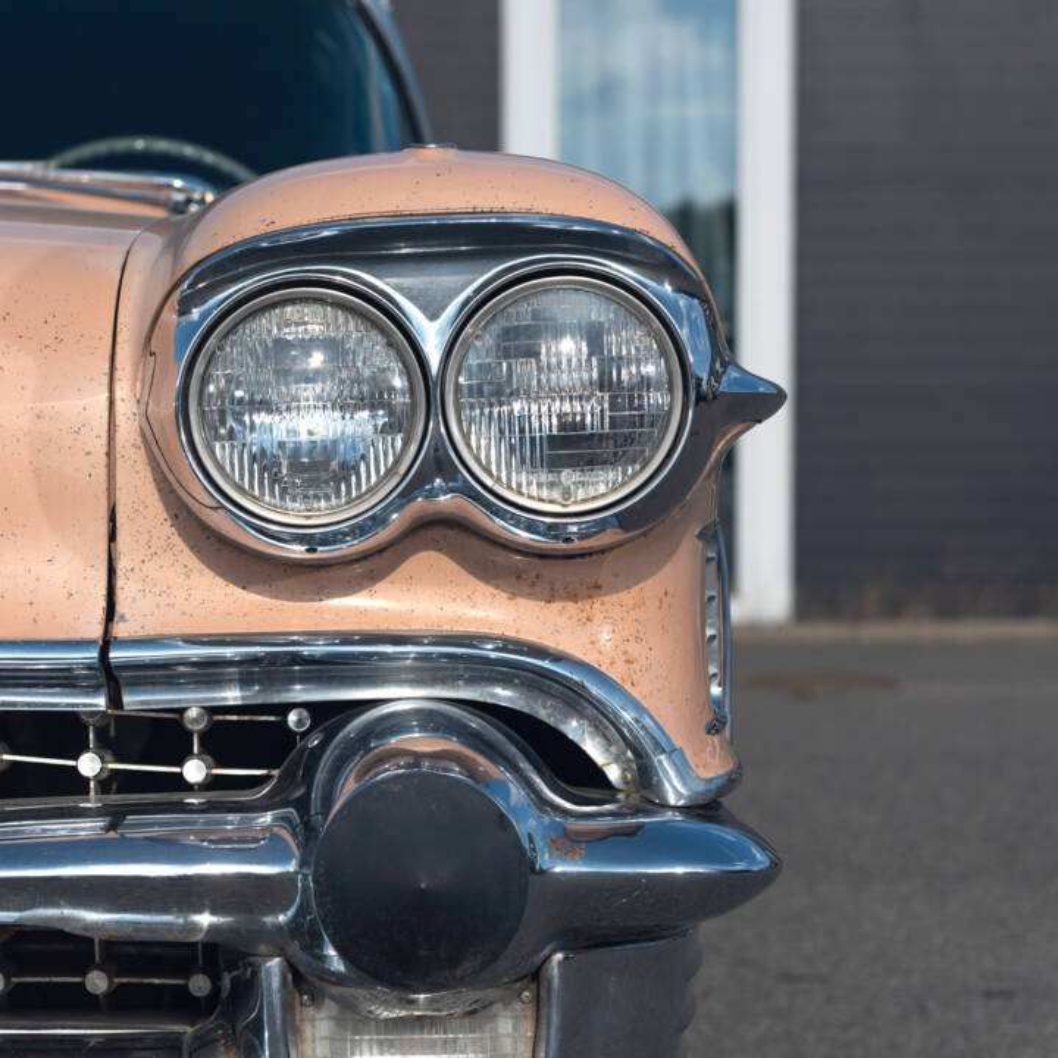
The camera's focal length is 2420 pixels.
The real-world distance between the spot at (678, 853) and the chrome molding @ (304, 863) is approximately 0.2 m.
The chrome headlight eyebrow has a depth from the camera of 1.5 m.
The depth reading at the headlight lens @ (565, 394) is 1.5 m.
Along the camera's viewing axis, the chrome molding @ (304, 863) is 1.4 m out.
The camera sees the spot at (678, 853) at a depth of 1.4 m.
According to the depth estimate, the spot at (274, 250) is 1.5 m from the camera.
